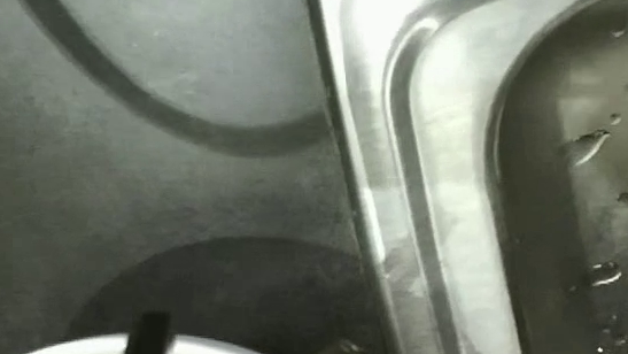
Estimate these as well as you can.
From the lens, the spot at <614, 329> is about 0.42 metres away.
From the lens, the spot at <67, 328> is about 0.31 metres away.
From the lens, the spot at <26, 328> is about 0.31 metres away.
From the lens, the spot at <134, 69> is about 0.28 metres away.
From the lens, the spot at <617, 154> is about 0.40 metres away.
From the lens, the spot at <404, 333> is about 0.29 metres away.
